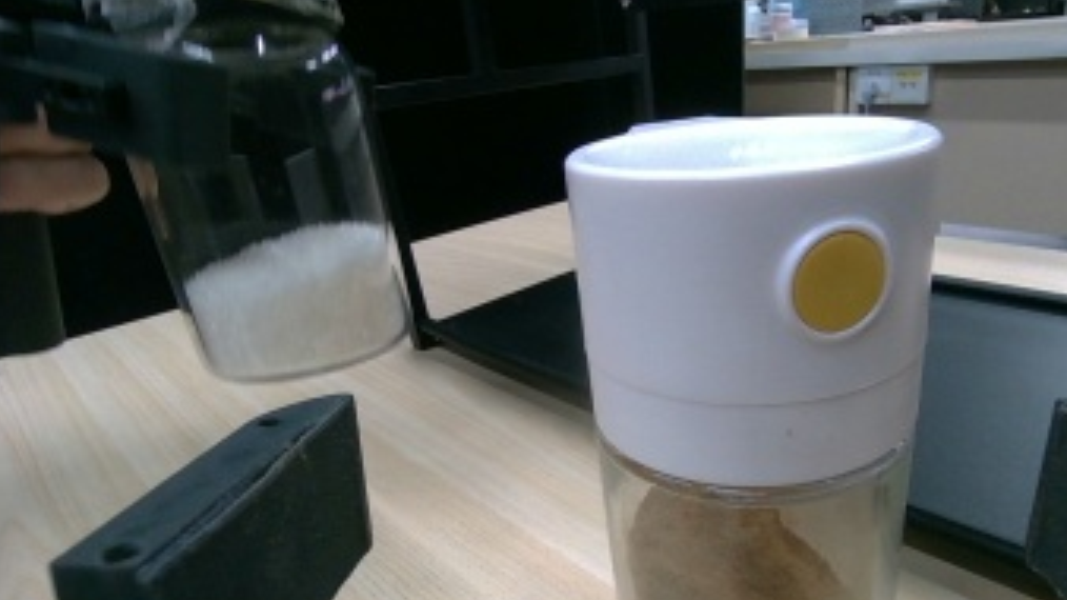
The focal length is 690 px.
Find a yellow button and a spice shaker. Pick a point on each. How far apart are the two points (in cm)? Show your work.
Yellow button: pixel (841, 266), depth: about 10.1 cm
Spice shaker: pixel (756, 222), depth: about 9.8 cm
Offset in the image plane: about 1.4 cm
Depth offset = 10.1 - 9.8 = 0.3 cm
Straight-line distance = sqrt(offset in the image plane^2 + depth offset^2) = sqrt(1.4^2 + 0.3^2) = 1.4 cm
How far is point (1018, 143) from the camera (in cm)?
146.6
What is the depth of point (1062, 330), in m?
0.334
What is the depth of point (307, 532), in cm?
7.8
